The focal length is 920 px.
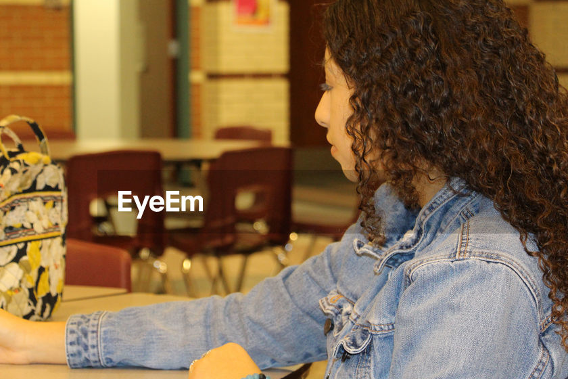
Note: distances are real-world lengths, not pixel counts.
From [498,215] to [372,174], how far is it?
0.50ft

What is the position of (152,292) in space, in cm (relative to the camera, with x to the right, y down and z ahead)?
(-69, 54, 481)

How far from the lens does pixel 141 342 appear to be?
1342 millimetres

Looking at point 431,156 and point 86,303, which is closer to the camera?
point 431,156

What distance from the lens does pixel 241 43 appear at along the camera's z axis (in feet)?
28.4

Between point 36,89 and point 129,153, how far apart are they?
5284 mm

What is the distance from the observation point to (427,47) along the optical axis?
1.00m

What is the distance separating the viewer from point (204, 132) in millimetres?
8899

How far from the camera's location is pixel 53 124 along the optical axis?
855cm

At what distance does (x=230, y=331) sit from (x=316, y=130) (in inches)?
306

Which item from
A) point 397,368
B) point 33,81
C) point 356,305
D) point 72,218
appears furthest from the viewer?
point 33,81

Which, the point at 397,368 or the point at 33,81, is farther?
the point at 33,81

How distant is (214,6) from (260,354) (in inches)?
298

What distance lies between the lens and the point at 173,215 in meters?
2.95

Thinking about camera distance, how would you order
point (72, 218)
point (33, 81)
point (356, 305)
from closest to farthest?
point (356, 305)
point (72, 218)
point (33, 81)

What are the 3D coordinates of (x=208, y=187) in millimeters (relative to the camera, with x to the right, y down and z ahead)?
(-322, -10, 3916)

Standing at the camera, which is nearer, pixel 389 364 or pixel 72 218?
pixel 389 364

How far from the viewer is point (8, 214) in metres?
1.52

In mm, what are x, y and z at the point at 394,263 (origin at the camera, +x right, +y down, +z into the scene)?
(135, 91, 1139)

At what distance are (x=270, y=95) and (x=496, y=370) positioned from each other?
7964 mm

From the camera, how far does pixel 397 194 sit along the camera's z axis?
44.3 inches

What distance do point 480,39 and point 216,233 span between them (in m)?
2.89

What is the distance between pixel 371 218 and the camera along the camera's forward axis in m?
1.29
